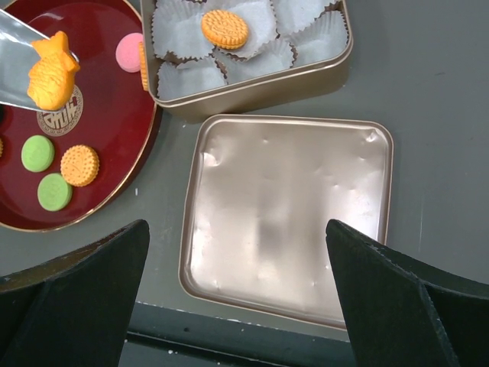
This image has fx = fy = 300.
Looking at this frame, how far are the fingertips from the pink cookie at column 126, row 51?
29.5 centimetres.
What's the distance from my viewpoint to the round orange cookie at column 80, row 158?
33.9 centimetres.
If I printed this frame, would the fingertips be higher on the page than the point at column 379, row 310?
Yes.
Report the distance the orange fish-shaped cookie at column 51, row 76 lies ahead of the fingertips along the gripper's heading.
14.4 centimetres.
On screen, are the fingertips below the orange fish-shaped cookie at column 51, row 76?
Yes.
